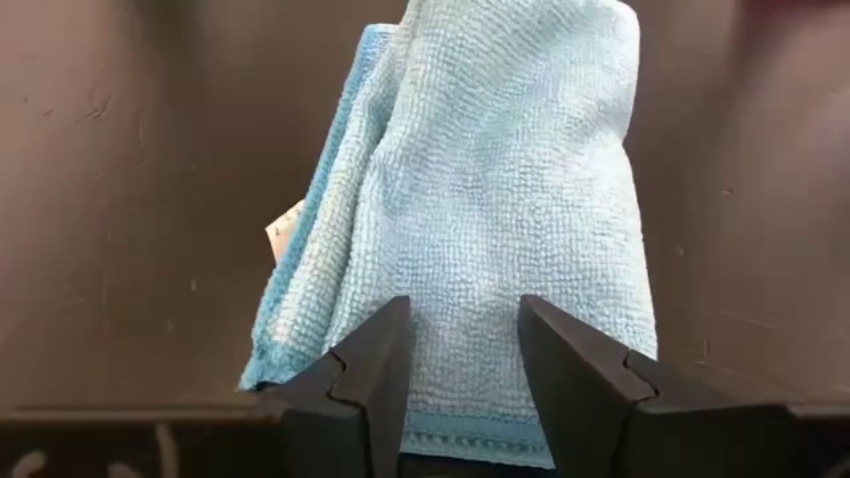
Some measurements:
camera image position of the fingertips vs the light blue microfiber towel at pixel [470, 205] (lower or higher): lower
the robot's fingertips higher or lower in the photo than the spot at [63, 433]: higher
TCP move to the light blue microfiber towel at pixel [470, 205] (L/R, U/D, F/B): right 0.2 cm, up 2.2 cm and forward 2.8 cm
